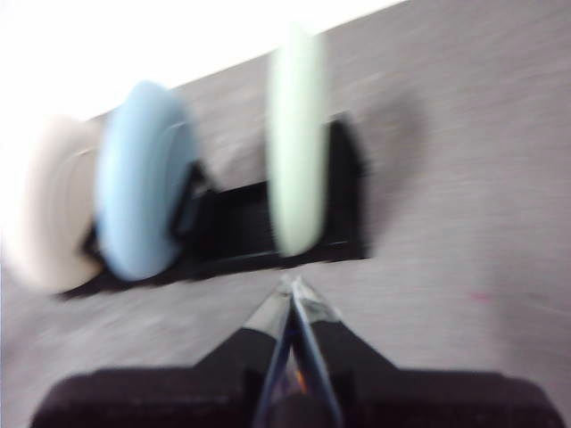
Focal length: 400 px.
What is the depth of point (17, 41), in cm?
77.9
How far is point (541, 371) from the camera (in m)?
0.26
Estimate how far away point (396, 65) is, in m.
0.54
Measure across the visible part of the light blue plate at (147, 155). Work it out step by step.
True size ≈ 17.9 cm
Edge pixels: (126, 279), (160, 86)
Apparent size = sqrt((160 - 126)^2 + (279 - 86)^2) = 196 px
